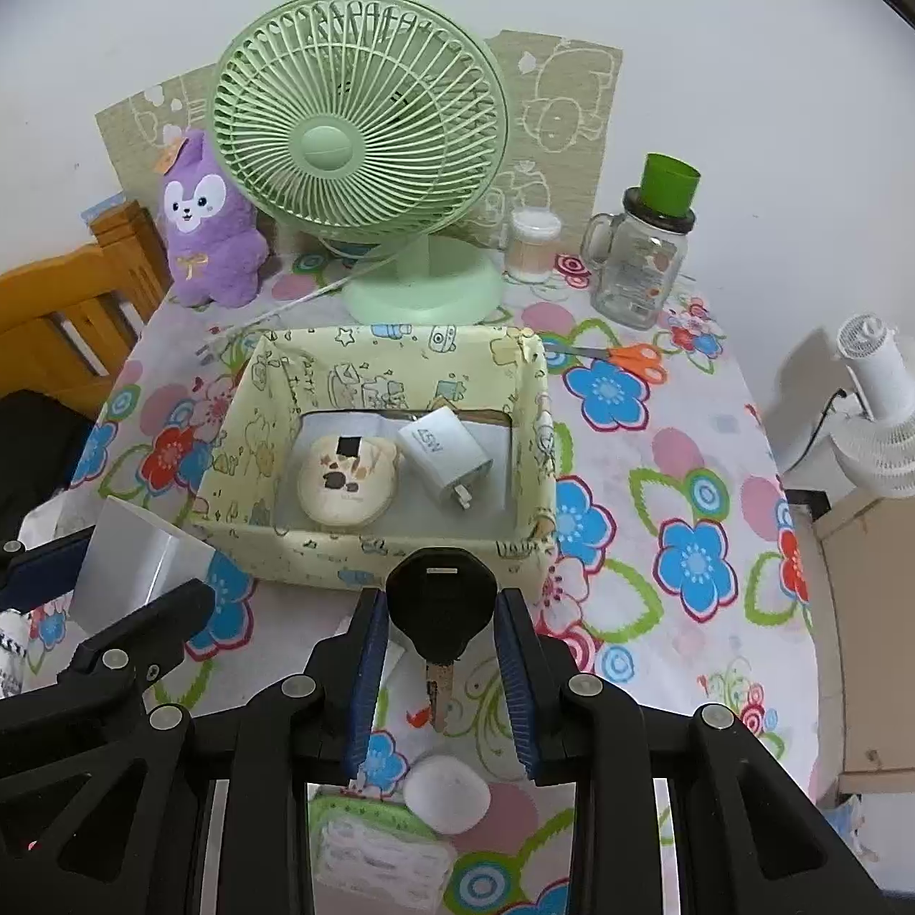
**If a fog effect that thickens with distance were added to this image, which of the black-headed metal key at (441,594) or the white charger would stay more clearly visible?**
The black-headed metal key

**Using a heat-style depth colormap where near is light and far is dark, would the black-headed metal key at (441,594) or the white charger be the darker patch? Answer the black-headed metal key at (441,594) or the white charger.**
The white charger

